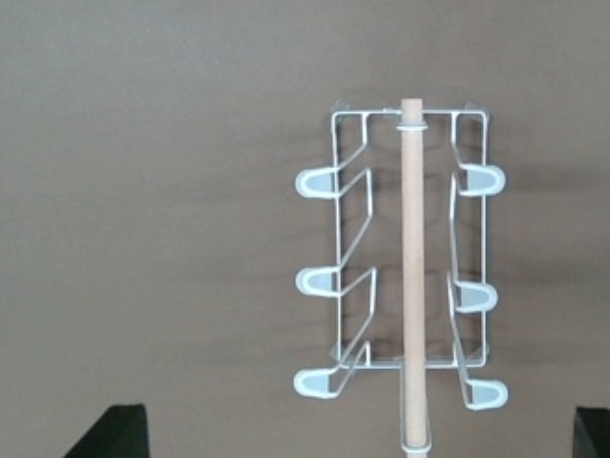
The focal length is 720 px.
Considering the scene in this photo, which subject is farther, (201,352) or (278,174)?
(201,352)

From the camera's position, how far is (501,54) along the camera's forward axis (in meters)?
0.591

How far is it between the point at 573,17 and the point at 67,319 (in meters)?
0.520

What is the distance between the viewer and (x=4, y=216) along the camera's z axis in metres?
0.678

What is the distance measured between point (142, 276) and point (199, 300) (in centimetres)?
5.5

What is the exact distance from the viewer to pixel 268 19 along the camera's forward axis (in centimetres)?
61.2

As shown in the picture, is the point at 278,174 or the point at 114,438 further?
the point at 278,174

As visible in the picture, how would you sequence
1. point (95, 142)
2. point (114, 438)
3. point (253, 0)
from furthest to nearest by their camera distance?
point (95, 142) > point (253, 0) > point (114, 438)

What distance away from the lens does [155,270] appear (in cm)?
67.0

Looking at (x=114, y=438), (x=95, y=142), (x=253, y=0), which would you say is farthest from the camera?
(x=95, y=142)

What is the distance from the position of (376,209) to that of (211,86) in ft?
0.583

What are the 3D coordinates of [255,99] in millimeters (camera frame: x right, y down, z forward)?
(-41, -112, 627)

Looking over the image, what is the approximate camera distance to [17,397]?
0.711m

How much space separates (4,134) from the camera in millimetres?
663

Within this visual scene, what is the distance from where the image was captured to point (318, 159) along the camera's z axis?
0.630 metres

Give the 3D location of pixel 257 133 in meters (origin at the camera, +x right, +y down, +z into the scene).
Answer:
(-0.040, -0.084, 0.633)

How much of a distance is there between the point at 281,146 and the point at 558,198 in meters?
0.246

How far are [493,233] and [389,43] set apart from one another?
0.189 metres

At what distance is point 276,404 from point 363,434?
8.5 cm

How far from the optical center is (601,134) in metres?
0.592

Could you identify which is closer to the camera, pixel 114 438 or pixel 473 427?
pixel 114 438

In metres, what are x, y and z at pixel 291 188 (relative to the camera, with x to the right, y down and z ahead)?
(-0.011, -0.036, 0.639)

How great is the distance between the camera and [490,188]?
1.508ft
